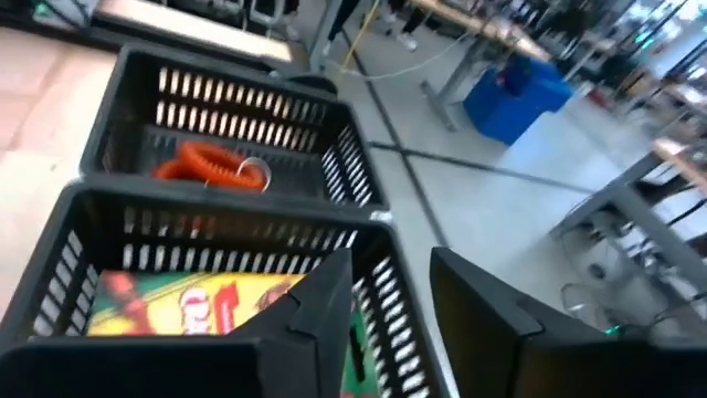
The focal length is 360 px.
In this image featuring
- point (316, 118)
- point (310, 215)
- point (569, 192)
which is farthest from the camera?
point (569, 192)

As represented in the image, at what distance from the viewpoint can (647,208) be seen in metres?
1.995

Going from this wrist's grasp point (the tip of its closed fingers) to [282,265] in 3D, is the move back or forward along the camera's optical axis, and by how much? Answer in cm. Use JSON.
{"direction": "forward", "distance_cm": 9.3}

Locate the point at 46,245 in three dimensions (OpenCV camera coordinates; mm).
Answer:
(-110, 16, 125)

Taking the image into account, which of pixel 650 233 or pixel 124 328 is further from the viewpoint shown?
pixel 650 233

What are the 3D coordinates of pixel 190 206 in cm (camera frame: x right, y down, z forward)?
(-7.5, 0.2, 16.1)

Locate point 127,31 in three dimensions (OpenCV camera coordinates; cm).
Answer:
(-33.2, -24.7, 51.4)

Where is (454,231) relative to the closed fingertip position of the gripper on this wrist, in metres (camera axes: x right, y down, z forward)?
(0.543, 0.152, 1.876)

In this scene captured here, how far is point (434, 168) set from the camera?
7.738 feet

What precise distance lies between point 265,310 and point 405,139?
2.450 meters

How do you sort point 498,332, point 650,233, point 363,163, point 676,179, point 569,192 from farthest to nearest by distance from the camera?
point 569,192 > point 676,179 > point 650,233 > point 363,163 > point 498,332

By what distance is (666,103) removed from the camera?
4516mm

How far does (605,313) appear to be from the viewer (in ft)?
6.826

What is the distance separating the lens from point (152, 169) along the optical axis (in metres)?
0.220

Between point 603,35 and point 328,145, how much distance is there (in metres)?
5.688

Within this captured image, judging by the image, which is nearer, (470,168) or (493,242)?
(493,242)

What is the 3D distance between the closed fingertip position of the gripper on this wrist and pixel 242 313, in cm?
9.4

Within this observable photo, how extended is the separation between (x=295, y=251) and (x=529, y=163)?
331.8 centimetres

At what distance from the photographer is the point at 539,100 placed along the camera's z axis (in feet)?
9.567

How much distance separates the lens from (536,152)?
10.978 feet

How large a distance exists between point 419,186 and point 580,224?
1.302m

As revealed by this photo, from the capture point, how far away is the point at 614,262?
2.536 meters

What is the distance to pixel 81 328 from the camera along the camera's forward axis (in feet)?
0.451

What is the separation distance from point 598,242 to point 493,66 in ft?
5.602

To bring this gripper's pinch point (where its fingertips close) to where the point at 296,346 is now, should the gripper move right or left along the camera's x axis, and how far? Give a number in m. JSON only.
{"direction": "left", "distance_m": 0.018}

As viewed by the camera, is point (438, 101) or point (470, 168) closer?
point (470, 168)

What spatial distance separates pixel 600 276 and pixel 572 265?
0.241 m
